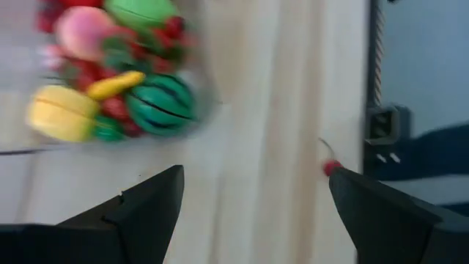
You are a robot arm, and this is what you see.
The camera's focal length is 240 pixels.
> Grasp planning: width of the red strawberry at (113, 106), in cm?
2.1 centimeters
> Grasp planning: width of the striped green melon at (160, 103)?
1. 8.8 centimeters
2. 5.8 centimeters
2
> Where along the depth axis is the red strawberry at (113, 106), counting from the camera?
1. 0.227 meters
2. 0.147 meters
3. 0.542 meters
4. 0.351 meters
1
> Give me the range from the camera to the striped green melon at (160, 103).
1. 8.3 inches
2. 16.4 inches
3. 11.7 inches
1
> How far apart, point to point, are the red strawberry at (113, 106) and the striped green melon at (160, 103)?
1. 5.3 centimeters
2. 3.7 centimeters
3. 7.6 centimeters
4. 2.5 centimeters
1
